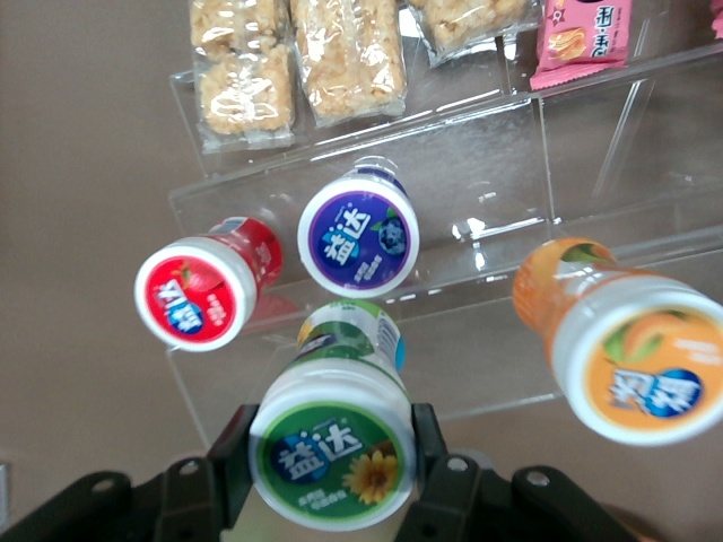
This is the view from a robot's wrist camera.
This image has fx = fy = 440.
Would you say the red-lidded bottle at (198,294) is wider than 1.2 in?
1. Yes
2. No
1.
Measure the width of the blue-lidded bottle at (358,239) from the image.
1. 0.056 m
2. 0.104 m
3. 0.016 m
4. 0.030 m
1.
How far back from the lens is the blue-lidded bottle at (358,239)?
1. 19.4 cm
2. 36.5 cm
1.
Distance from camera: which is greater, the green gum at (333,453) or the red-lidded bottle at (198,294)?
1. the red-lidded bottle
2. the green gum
1.
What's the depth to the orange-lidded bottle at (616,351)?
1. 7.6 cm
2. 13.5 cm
2.
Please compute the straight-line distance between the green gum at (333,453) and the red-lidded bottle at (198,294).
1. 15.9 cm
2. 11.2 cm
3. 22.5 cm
2.
